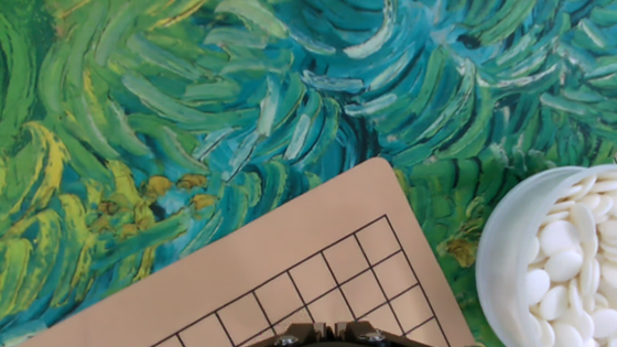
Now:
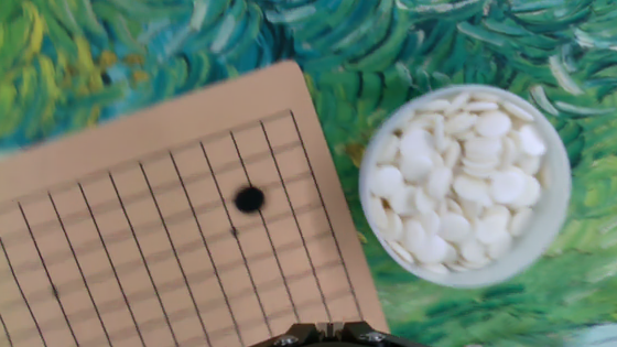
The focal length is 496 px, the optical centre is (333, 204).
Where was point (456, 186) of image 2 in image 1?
[607, 279]
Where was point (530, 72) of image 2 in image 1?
[612, 137]
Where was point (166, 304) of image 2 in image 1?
out of view
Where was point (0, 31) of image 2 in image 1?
[0, 166]
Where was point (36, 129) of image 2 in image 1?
[67, 295]
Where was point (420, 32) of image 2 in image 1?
[505, 109]
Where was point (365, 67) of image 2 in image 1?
[458, 154]
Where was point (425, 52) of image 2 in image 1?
[515, 129]
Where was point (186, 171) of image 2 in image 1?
[275, 311]
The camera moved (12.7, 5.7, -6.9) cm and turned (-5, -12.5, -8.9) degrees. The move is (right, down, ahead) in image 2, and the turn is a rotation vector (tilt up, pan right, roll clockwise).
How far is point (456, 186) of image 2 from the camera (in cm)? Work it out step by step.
Same point in image 1: (607, 279)
Lens distortion: small
Corrected for the turn = (607, 279) rotated by (5, 12.5, 8.9) degrees = (750, 300)
Shift in x = 750 - 456 = 294 px
Pixels from centre = 750 - 333 = 417 px
Depth = (focal length * move right - pixels from centre * move ahead) / shift = (496 * 12.7 - 417 * (-6.9)) / 294 = (6299.2 - (-2877.3)) / 294 = 9176.5 / 294 = 31.2 cm
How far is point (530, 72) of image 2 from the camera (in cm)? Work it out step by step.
Same point in image 1: (612, 137)
Lens distortion: small
Corrected for the turn = (612, 137) rotated by (5, 12.5, 8.9) degrees = (795, 139)
Shift in x = 795 - 530 = 265 px
Pixels from centre = 795 - 333 = 462 px
Depth = (focal length * move right - pixels from centre * move ahead) / shift = (496 * 12.7 - 462 * (-6.9)) / 265 = (6299.2 - (-3187.8)) / 265 = 9487 / 265 = 35.8 cm
